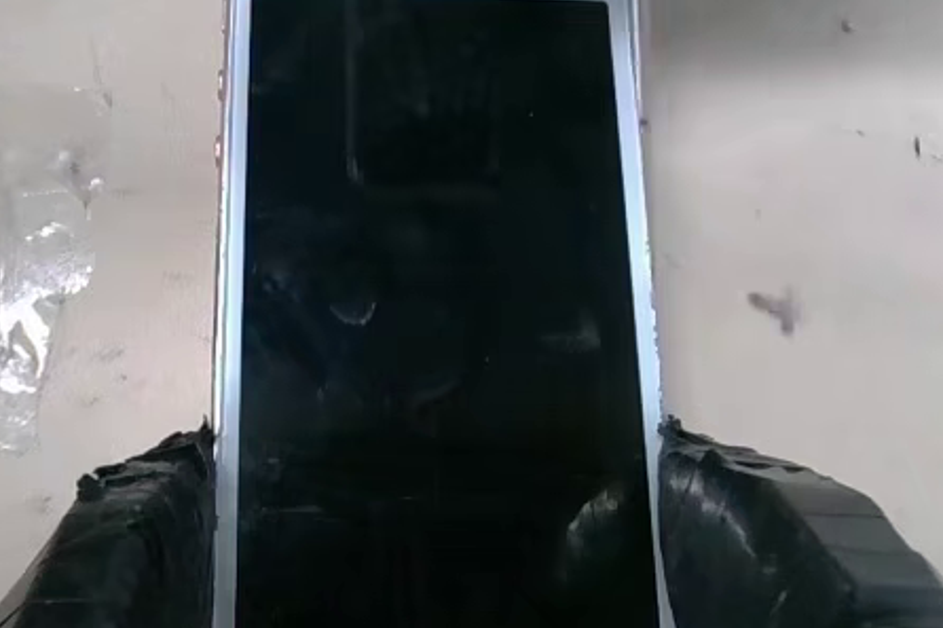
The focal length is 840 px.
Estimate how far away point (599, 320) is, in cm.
10.6
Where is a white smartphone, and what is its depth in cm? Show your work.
Pixel: (440, 614)
Edges: (216, 346), (654, 346)
Size in the image = 654 - 216 = 438 px
Real size ≈ 5.5 cm
Depth = focal length * real size / size in the image = 840 * 5.5 / 438 = 10.5 cm
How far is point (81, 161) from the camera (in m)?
0.125
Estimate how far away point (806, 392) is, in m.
0.126
